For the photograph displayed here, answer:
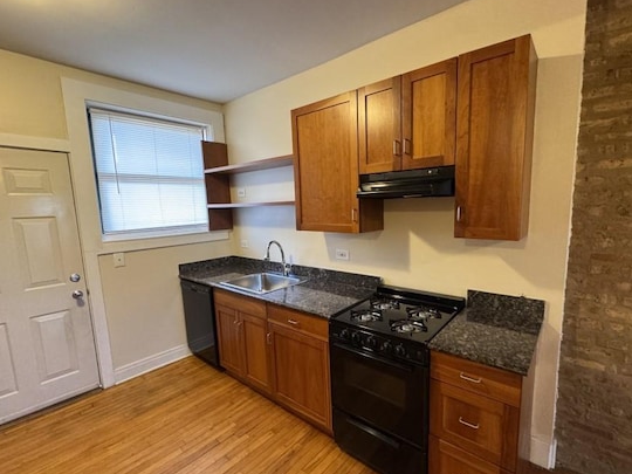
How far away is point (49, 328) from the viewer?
2.59 m

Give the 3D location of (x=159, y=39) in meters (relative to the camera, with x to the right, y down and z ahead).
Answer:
(-1.00, -1.27, 2.16)

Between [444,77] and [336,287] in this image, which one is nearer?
[444,77]

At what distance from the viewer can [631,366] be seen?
1429 millimetres

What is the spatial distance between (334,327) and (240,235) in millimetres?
2037

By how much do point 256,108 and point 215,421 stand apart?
2.74 metres

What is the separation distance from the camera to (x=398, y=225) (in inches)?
86.7

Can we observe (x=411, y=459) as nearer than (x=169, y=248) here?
Yes

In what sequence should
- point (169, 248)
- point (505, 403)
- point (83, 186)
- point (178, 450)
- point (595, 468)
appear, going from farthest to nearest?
point (169, 248) → point (83, 186) → point (178, 450) → point (595, 468) → point (505, 403)

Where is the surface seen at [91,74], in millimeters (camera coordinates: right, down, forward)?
(-1782, -1297, 2710)

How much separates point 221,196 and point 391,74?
2.15m

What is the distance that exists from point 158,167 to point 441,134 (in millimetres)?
2683

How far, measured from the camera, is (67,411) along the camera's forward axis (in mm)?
2556

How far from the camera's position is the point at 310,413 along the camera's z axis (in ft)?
7.02

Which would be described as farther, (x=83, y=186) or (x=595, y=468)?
(x=83, y=186)

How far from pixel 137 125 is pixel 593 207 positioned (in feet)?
11.5

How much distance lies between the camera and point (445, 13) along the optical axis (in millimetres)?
1848

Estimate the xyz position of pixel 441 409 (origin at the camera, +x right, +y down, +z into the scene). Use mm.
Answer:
(618, 842, 1470)

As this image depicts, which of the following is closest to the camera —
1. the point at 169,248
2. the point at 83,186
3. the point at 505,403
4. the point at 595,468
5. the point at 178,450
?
the point at 505,403

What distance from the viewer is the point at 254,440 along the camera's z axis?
6.92 ft

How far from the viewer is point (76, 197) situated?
8.72 feet

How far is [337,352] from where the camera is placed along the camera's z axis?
1.87 m

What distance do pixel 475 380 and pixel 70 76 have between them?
343 cm
